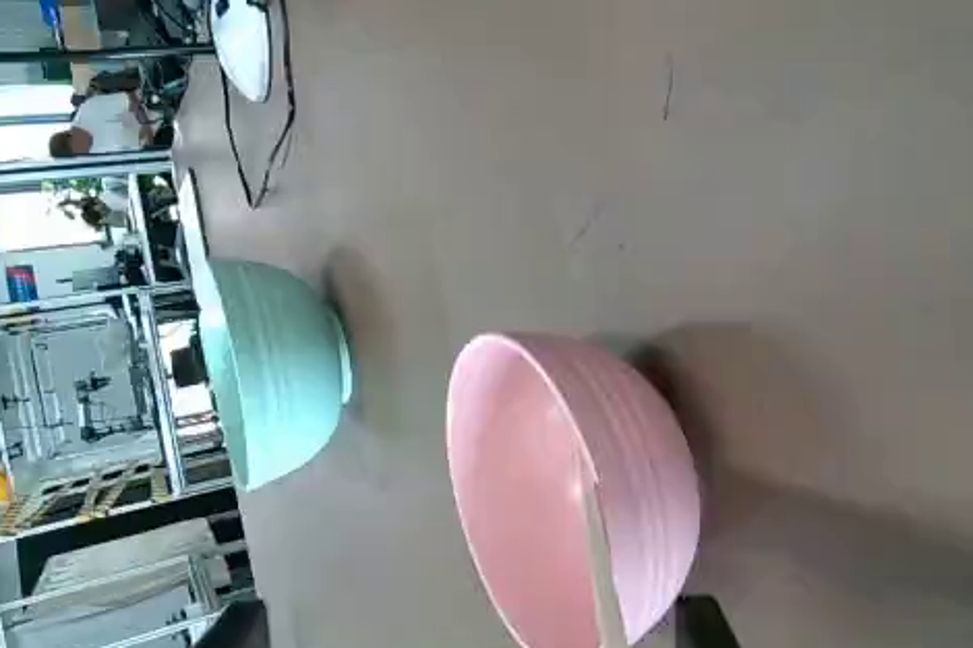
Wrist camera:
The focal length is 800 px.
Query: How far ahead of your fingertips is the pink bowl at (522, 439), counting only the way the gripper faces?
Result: I'd say 17.1 cm.
